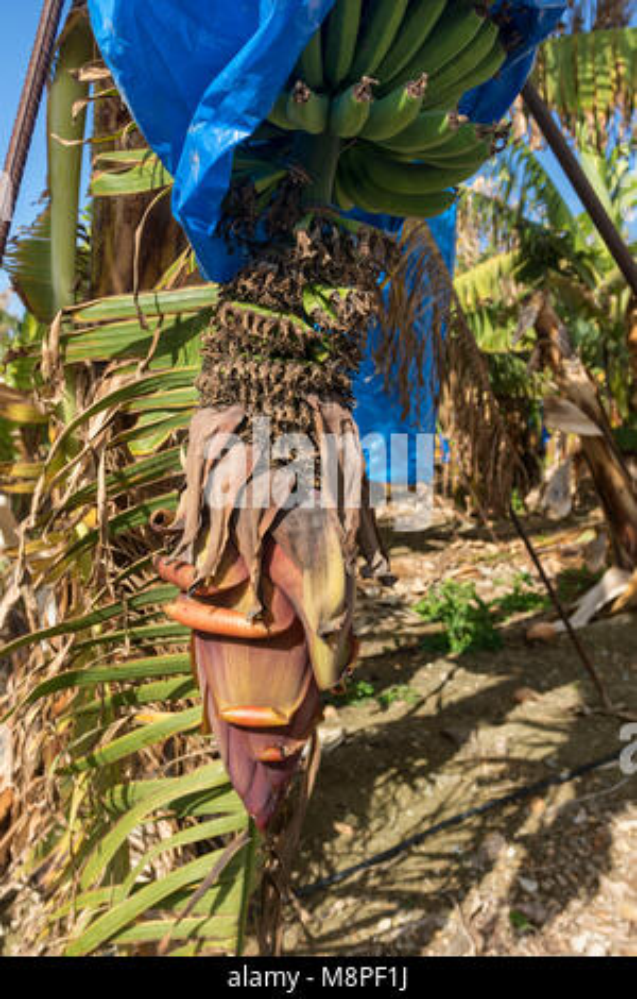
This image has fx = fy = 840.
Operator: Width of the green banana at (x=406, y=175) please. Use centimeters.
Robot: 3.3
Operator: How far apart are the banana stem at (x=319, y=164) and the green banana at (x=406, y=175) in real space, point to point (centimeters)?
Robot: 12.5
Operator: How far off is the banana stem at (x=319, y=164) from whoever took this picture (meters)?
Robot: 0.914
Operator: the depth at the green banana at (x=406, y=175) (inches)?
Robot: 38.8
